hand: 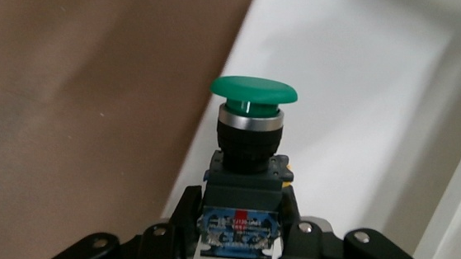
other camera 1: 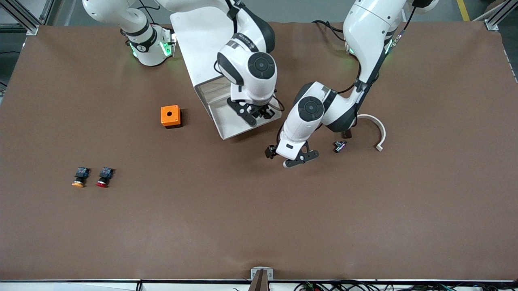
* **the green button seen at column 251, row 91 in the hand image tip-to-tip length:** 3.2 cm
